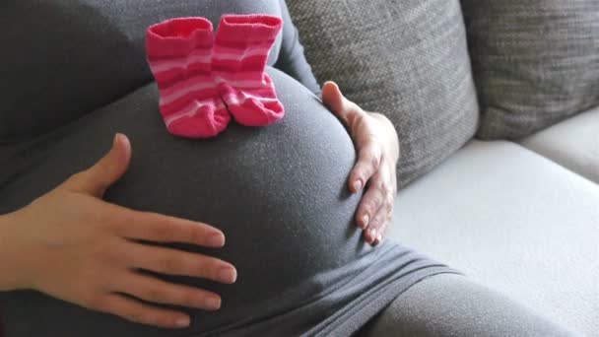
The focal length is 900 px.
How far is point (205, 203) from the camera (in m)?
0.64
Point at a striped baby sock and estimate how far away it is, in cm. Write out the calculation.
Location: (186, 77)
Edge pixels: (172, 19), (200, 137)
Size in the image = √((200 − 172)² + (137 − 19)²) = 121 px
True size ≈ 9.0 cm
Distance from the camera = focal length × true size ÷ size in the image = 900 × 9.0 ÷ 121 = 66.9 cm
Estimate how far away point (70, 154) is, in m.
0.69
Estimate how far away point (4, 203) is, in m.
0.71
